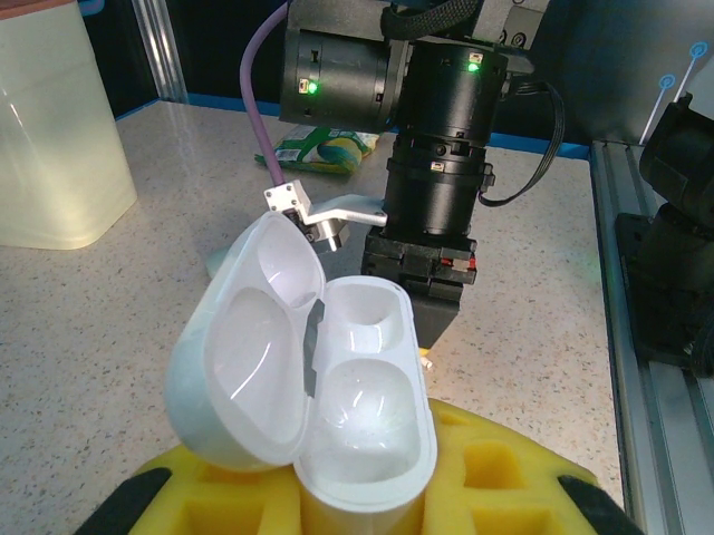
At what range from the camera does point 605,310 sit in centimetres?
36.4

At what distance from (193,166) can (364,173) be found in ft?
0.731

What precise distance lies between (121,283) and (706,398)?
463 mm

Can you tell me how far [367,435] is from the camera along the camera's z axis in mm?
67

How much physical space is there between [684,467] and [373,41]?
30.0 centimetres

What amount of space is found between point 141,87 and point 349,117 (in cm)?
69.2

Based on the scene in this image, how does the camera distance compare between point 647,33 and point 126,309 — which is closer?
point 126,309

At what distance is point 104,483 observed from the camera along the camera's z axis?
250 mm

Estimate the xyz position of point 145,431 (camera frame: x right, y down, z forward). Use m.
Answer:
(-0.135, 0.105, 0.275)

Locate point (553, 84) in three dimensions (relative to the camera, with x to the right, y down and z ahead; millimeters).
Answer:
(273, -253, 596)

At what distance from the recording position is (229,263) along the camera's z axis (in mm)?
71

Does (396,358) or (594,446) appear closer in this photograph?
(396,358)

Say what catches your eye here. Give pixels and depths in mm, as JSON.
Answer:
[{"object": "white charging case", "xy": [346, 390], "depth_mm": 73}]

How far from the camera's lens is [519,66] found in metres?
0.236

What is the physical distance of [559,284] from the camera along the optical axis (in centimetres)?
38.2

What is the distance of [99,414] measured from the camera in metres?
0.285

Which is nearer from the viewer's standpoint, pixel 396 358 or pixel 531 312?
pixel 396 358

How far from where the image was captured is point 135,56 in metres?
0.735
